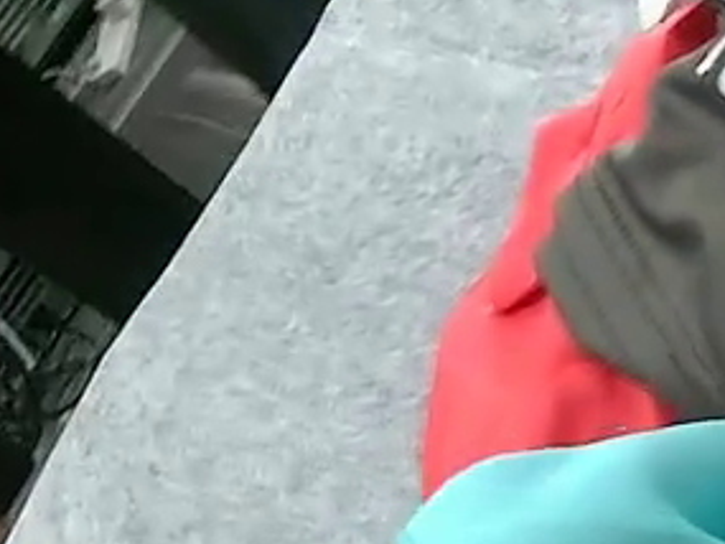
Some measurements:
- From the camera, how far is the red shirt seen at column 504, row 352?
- about 30 cm
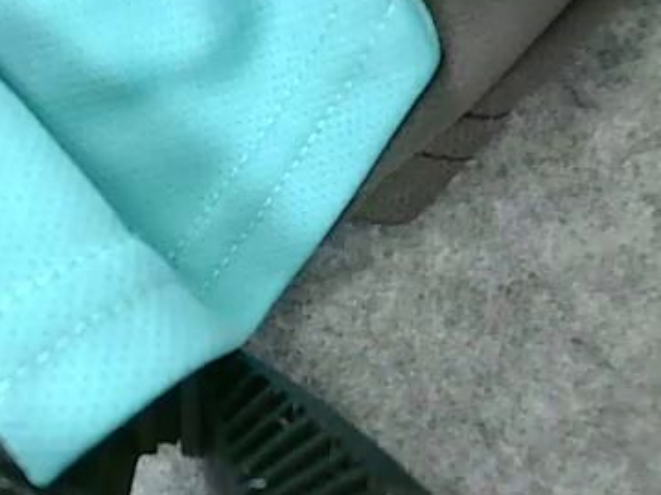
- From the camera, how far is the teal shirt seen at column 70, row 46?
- about 11 cm
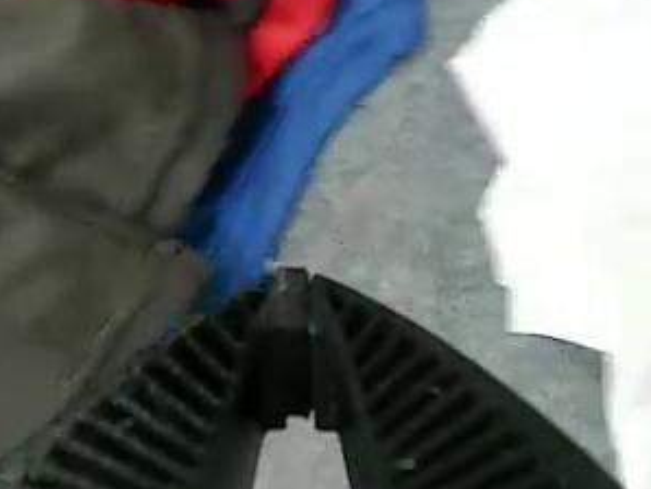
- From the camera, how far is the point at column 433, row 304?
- about 30 cm
